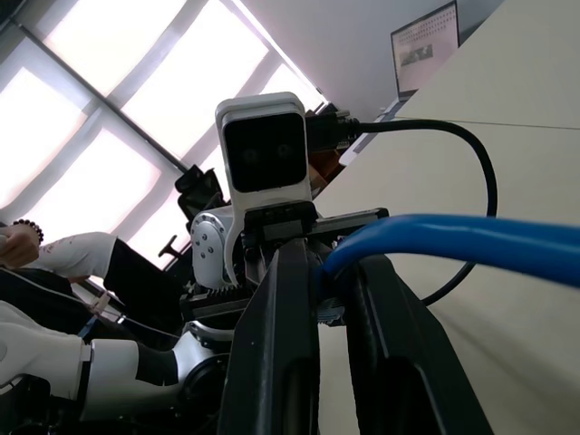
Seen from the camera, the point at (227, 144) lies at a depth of 17.5 centimeters.
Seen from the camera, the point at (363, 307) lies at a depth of 6.8 centimeters.
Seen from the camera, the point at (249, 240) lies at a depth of 17.1 centimeters.
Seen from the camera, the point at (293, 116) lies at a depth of 17.3 centimeters.
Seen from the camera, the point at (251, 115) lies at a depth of 17.0 centimeters.
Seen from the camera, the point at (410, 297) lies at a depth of 7.0 centimeters.
